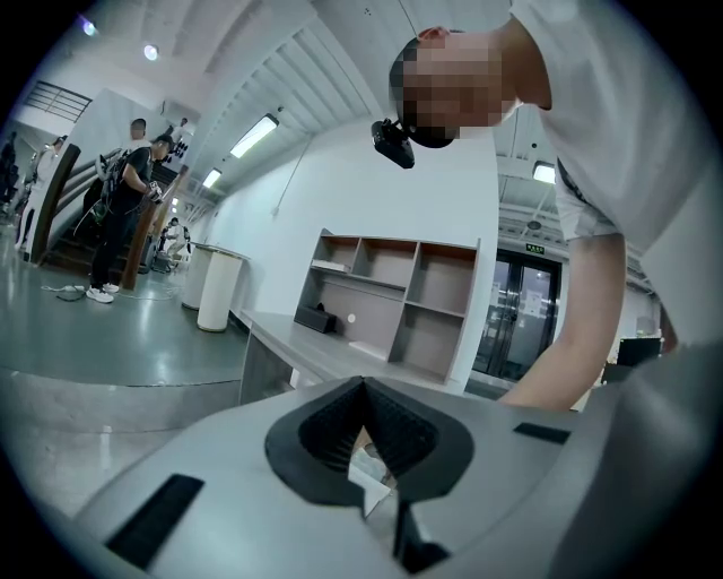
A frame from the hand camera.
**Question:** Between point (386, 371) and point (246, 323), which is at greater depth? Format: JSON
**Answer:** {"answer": "point (246, 323)"}

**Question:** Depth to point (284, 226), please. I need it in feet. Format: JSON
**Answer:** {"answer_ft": 5.0}

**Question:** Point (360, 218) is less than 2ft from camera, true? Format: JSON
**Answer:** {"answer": false}

